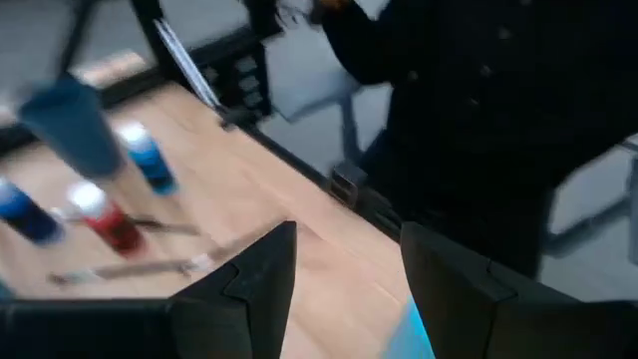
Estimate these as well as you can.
Of the spot at pixel (257, 81) and the spot at pixel (473, 59), which has the smaller depth?

the spot at pixel (473, 59)

I'm trying to tell which is farther from the camera, the spot at pixel (364, 239) or the spot at pixel (294, 327).

the spot at pixel (364, 239)

Is the spot at pixel (121, 87) or is the spot at pixel (266, 240) the farther one from the camera?

the spot at pixel (121, 87)

